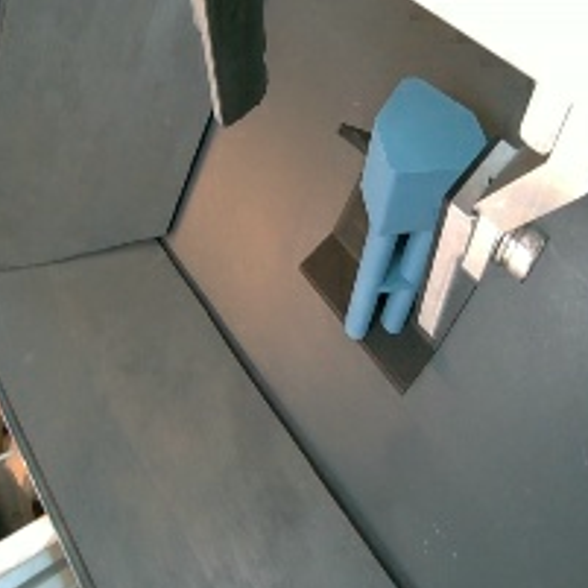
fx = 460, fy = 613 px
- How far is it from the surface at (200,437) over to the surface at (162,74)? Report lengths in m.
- About 0.276 metres apart.
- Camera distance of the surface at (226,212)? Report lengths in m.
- The depth is 0.486 metres.
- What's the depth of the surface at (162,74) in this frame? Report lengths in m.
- That's 0.458 metres.
